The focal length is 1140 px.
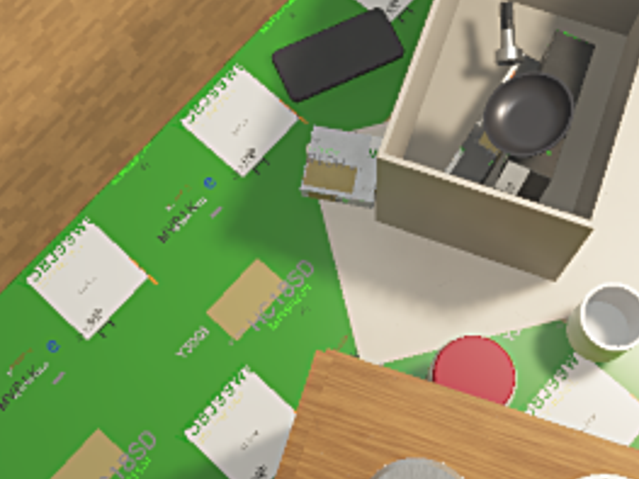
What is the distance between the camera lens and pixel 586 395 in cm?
117.8

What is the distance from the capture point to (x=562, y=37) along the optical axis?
118.0 cm

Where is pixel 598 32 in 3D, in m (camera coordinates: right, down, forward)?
(0.312, -0.233, 1.272)

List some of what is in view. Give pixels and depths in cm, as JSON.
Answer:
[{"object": "bowl", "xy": [528, 113], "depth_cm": 109.1}, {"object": "phone", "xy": [336, 54], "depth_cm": 127.4}]

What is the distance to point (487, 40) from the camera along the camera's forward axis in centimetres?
127.6

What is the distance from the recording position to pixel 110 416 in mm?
1192

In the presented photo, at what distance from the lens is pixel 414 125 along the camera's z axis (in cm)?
124.6

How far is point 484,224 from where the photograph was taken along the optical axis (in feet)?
3.613

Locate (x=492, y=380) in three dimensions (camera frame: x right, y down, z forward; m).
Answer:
(0.158, 0.129, 1.066)

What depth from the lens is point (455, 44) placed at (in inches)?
50.23

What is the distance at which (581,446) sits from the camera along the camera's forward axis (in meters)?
0.798
